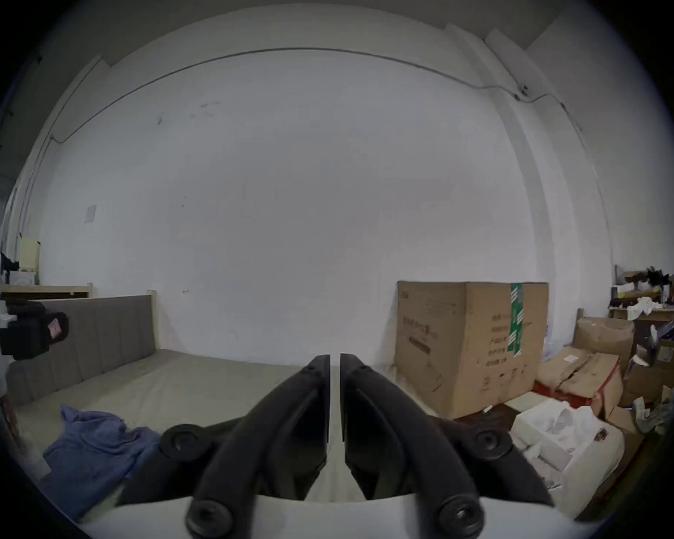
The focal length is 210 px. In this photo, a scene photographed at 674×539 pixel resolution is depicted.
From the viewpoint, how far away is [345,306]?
3.746 feet

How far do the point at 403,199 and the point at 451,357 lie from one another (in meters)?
0.950

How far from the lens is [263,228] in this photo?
43.92 inches

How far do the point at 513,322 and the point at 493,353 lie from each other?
0.462 ft

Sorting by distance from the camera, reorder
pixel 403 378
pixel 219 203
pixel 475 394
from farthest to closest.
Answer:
pixel 219 203 > pixel 403 378 > pixel 475 394

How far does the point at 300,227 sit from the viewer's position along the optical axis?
1.139 meters

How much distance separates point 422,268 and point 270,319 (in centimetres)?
94.2

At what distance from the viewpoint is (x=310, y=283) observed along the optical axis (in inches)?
44.42

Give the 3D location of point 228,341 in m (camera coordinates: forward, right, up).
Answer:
(1.055, -0.629, -0.418)

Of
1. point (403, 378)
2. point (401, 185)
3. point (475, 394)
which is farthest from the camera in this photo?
point (401, 185)

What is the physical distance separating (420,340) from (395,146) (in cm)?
121.5

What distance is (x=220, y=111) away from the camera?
111.7 cm

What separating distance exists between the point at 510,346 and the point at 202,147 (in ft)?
6.600

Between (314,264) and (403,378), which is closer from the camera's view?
(403,378)

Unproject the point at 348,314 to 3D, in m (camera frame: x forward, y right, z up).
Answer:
(1.140, 0.063, -0.253)

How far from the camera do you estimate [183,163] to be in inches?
42.10

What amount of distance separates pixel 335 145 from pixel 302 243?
677mm

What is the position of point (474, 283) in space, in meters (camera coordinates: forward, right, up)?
(0.567, 0.434, -0.043)

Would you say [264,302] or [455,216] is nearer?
[264,302]

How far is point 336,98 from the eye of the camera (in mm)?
1216

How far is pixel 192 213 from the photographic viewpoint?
1.068 meters

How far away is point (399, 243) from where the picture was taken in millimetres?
1194
